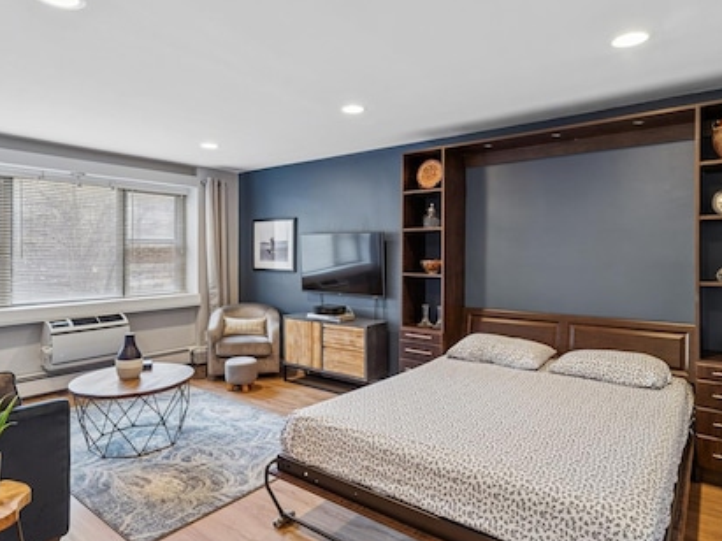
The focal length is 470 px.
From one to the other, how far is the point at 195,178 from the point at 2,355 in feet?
9.06

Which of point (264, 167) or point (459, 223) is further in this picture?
point (264, 167)

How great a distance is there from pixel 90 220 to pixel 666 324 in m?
5.51

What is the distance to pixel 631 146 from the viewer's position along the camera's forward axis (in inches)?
140

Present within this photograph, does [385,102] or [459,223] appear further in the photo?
[459,223]

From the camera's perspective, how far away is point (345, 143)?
15.4ft

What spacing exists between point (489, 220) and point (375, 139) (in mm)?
1354

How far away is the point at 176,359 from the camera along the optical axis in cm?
584

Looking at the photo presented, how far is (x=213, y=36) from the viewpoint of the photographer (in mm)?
2294

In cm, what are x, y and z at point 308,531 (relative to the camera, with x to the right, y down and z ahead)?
(-28, 136, 256)

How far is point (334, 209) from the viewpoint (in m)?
5.44

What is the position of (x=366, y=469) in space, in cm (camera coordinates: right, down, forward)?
(2, 92, 226)

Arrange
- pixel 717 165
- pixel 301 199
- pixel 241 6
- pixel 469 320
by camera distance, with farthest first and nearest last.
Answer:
pixel 301 199 → pixel 469 320 → pixel 717 165 → pixel 241 6

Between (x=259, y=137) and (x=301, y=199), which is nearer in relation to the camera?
(x=259, y=137)

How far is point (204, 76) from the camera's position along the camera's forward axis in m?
2.83

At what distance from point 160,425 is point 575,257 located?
144 inches

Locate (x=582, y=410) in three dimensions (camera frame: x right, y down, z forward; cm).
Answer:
(119, 75, 263)

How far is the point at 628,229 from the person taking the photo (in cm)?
361

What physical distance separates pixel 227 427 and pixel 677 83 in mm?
4136

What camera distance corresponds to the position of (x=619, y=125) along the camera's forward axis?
11.2ft

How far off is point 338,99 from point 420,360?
238cm

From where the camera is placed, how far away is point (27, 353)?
4.56 m

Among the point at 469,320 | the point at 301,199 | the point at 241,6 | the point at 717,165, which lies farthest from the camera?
the point at 301,199
